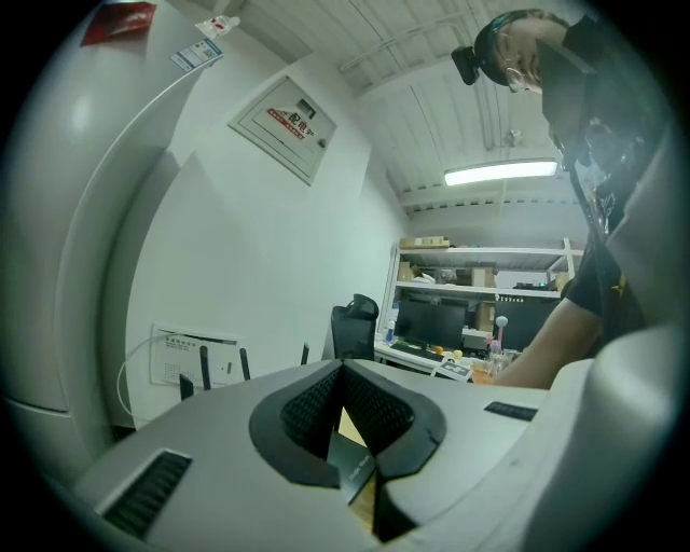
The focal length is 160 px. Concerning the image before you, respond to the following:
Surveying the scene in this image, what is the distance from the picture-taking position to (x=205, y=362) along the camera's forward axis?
0.148m

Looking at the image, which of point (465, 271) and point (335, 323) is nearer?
point (335, 323)

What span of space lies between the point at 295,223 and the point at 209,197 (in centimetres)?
37.6

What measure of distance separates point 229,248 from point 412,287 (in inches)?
71.34

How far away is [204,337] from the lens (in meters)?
0.446

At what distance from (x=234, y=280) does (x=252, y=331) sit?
21.9 centimetres

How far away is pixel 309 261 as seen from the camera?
0.800m

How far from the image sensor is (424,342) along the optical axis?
131.8 centimetres

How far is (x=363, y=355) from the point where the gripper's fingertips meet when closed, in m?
1.130

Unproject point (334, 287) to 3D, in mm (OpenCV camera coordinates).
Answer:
(-47, 68, 948)

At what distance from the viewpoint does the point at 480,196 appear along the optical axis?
1.633 m

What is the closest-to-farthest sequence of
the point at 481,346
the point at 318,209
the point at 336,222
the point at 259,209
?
the point at 259,209 < the point at 318,209 < the point at 336,222 < the point at 481,346

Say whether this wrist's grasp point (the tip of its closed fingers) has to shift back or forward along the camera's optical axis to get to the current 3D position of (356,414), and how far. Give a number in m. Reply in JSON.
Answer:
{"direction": "back", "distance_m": 0.026}

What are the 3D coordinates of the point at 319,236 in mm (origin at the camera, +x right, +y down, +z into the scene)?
(-122, -207, 838)

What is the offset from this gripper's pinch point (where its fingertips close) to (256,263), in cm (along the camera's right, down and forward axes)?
(-35.1, -10.2, 48.9)

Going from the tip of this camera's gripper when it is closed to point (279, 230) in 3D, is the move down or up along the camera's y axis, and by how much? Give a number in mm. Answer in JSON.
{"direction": "up", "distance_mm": 252}

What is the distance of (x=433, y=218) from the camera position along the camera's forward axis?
2384mm

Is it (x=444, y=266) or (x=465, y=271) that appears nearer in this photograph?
(x=465, y=271)

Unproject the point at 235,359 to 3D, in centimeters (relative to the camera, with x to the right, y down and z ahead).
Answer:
(-40.9, 32.0, 51.5)

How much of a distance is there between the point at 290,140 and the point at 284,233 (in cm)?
47.6

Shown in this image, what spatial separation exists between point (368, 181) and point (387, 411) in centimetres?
184.9

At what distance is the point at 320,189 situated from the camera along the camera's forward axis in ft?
2.683

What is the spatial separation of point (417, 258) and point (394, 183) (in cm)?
111.7

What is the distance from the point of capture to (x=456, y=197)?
70.46 inches

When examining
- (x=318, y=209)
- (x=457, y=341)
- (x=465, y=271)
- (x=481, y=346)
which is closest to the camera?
(x=318, y=209)

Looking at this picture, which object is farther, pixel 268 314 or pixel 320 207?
pixel 320 207

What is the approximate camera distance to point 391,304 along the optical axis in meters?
1.857
